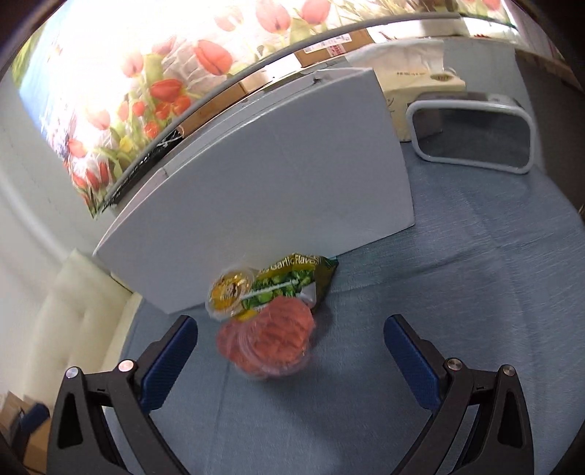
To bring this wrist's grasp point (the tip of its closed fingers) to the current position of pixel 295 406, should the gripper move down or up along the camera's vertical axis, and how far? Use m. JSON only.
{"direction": "down", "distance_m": 0.058}

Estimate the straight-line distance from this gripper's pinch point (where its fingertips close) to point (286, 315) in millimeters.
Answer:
6

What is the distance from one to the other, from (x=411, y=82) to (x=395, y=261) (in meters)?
0.209

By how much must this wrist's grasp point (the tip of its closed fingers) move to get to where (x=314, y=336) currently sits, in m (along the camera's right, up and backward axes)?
(0.016, -0.020, -0.013)

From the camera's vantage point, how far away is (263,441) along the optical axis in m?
0.105

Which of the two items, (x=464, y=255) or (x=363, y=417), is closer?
(x=363, y=417)

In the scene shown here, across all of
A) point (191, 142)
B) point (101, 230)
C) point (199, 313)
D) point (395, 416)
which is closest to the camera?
point (395, 416)

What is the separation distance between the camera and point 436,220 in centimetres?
14.7

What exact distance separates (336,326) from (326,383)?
3.9 cm

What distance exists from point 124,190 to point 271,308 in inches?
29.62

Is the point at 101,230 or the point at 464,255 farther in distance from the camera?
the point at 101,230

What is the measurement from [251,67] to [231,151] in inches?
14.30

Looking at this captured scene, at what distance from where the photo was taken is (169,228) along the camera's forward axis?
14.9 centimetres

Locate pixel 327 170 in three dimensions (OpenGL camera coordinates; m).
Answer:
(0.023, 0.048, -0.124)

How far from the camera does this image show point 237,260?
0.575ft

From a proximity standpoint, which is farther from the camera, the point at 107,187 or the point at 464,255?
the point at 107,187

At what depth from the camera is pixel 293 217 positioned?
0.148 metres

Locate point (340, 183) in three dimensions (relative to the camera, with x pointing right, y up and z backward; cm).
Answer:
(3.2, 4.2, -13.1)

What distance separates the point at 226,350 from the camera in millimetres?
137

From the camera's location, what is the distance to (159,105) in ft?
1.209

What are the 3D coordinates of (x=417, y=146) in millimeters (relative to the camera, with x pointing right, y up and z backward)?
(134, 110, -186)

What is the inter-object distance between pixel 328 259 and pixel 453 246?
95mm

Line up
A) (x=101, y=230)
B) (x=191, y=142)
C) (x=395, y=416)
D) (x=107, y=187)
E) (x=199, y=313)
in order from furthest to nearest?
(x=101, y=230)
(x=107, y=187)
(x=191, y=142)
(x=199, y=313)
(x=395, y=416)

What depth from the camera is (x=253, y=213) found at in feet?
0.474

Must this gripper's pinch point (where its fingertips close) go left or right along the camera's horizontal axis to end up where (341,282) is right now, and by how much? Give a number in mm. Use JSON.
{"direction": "right", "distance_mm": 37}

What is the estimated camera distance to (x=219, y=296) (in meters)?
0.169

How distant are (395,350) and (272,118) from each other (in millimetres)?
131
